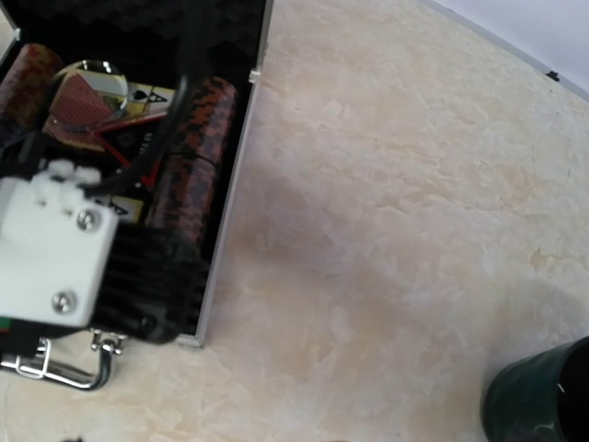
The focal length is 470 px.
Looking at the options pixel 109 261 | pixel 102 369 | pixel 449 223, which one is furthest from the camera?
pixel 449 223

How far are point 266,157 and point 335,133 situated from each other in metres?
0.065

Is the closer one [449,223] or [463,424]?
[463,424]

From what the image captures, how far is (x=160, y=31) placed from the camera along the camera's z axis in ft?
1.103

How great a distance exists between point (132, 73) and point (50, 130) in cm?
7.5

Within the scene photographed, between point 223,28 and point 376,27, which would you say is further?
point 376,27

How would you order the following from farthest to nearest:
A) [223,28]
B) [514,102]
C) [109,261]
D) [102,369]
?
[514,102]
[223,28]
[102,369]
[109,261]

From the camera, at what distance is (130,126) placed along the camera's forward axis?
319 millimetres

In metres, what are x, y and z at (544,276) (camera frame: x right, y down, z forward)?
(0.217, 0.047, 0.369)

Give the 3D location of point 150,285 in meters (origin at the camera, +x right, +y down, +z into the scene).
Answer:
(-0.039, 0.018, 0.129)

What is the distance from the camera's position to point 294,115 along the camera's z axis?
1.271 feet

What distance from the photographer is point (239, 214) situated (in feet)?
1.120

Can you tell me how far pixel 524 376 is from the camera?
0.276 meters

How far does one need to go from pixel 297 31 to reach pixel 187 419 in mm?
349

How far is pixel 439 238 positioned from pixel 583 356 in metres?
0.139

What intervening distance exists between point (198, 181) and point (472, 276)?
222 mm

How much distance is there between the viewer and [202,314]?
0.899ft

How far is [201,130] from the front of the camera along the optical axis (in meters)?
0.312

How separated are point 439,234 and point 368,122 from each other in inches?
4.50

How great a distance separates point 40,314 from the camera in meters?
0.128

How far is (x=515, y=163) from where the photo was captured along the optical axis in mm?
415

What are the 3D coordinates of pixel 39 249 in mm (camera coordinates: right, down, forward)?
(-78, 9, 135)

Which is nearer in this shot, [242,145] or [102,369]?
[102,369]
